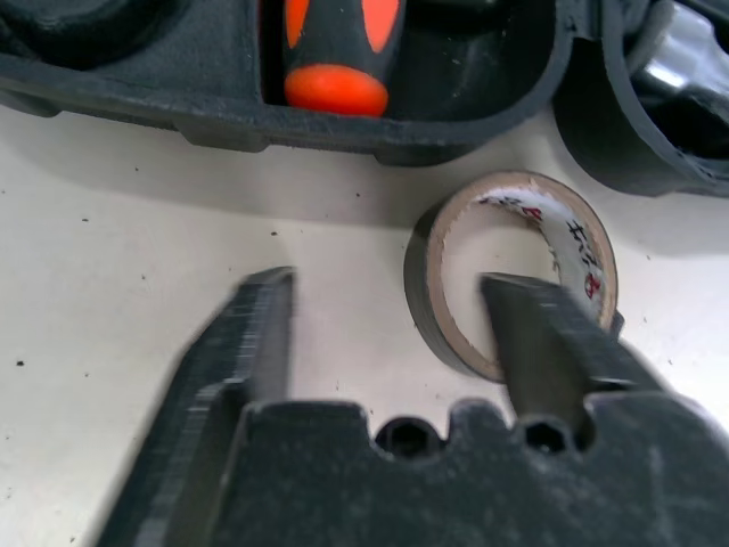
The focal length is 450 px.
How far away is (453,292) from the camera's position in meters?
0.120

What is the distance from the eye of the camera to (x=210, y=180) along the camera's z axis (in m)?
0.111

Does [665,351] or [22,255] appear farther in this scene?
[665,351]

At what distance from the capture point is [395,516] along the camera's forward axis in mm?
47

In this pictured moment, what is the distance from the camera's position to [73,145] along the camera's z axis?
0.344 feet

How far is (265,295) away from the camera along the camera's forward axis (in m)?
0.097

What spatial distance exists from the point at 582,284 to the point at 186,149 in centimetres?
10.8

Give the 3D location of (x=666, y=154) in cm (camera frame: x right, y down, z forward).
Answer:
(7.2, -2.6, 10.6)

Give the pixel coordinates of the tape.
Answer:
(445, 276)

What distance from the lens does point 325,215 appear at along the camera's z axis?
0.381ft

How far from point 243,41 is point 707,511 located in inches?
4.17

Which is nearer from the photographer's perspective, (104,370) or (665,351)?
(104,370)

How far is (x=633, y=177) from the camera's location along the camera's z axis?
0.399ft

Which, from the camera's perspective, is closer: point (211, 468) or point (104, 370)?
point (211, 468)

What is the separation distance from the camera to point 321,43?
92mm

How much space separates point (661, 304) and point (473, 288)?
6.4cm

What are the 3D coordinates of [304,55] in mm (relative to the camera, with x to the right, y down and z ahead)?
(-12, -43, 93)

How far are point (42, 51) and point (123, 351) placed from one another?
0.210ft
